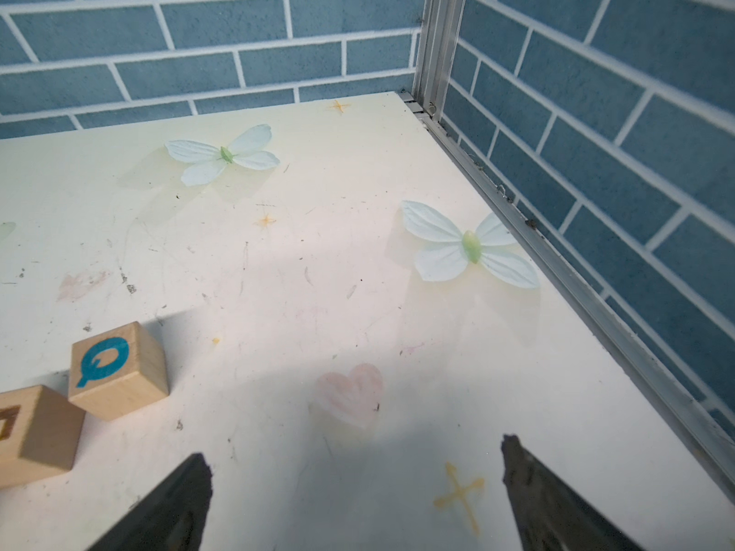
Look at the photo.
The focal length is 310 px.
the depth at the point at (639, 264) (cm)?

The point at (639, 264) sits about 25.0 cm away.

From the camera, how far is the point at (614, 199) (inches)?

Close to 10.2 in.

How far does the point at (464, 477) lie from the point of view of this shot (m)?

Close to 0.148 m.

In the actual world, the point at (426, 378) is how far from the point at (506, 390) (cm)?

4.4 cm or so.

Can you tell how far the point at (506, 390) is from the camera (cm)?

17.7 cm or so.

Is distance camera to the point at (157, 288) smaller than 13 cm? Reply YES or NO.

NO

